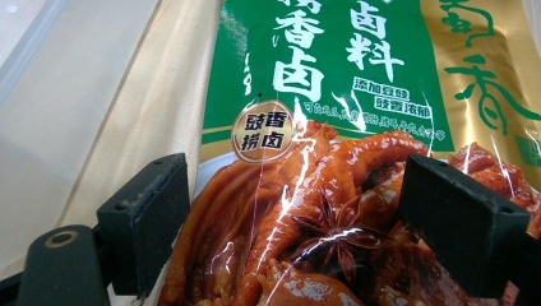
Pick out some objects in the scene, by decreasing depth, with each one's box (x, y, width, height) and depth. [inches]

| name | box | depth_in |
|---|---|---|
| clear plastic bin | [0, 0, 158, 279] | 4.9 |
| green food packet | [162, 0, 379, 305] | 4.4 |

